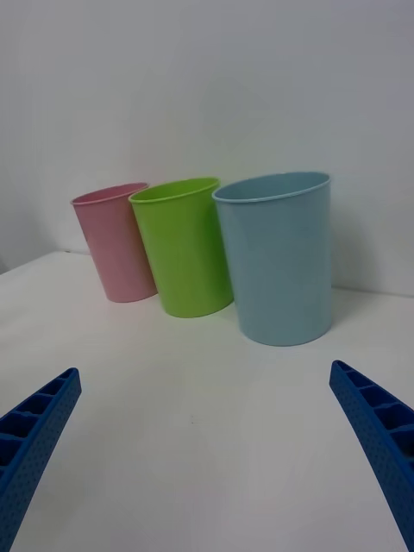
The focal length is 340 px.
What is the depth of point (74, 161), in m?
0.93
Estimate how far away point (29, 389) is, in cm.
51.3
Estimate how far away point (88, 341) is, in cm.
60.8
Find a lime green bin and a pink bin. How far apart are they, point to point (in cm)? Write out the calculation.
Lime green bin: pixel (182, 247), depth ≈ 55.8 cm
Pink bin: pixel (114, 249), depth ≈ 67.3 cm
Gap in the image plane ≈ 14.2 cm
Depth gap = 67.3 - 55.8 = 11.5 cm
Straight-line distance = √(gap in the image plane² + depth gap²) = √(14.2² + 11.5²) = 18.3 cm
